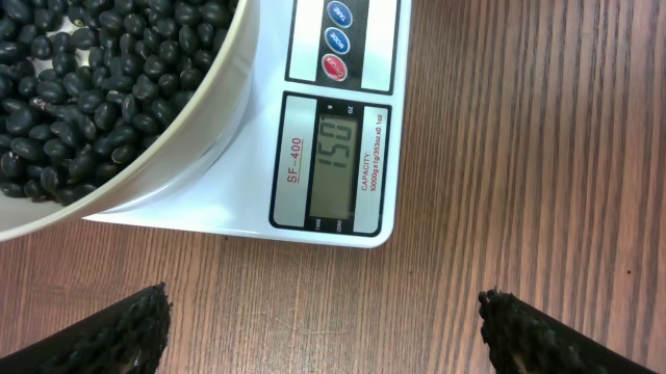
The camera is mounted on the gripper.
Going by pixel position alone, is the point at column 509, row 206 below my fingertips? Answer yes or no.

no

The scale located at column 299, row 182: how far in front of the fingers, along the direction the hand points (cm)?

8.0

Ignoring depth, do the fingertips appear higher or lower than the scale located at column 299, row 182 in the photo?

lower

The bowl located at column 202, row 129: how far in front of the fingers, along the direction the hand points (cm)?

2.8

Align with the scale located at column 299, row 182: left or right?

left

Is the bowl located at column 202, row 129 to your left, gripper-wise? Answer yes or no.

yes

